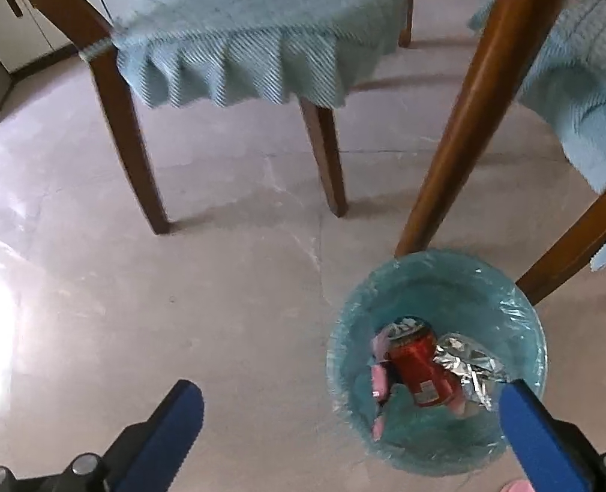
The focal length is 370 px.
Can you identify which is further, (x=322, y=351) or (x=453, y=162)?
(x=322, y=351)

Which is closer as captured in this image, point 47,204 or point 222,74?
point 222,74

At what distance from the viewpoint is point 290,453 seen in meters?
0.557

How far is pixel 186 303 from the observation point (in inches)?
26.97

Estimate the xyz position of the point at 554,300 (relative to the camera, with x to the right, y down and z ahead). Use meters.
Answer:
(0.495, 0.097, 0.603)

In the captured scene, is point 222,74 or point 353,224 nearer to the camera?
point 222,74

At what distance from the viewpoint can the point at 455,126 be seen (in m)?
0.371

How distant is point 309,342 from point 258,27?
496 millimetres

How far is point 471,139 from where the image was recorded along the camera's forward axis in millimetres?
367

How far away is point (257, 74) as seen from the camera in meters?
0.367

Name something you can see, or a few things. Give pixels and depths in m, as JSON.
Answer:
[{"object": "can", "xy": [419, 369], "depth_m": 0.454}, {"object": "bin", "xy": [527, 327], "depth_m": 0.353}]

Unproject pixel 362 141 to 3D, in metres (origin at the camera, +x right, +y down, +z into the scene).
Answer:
(0.125, -0.233, 0.790)

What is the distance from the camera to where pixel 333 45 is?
0.344 m

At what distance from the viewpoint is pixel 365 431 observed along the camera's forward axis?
333 mm

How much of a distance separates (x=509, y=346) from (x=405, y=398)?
0.161 m

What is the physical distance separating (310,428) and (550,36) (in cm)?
67.4

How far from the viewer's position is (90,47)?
0.395 meters
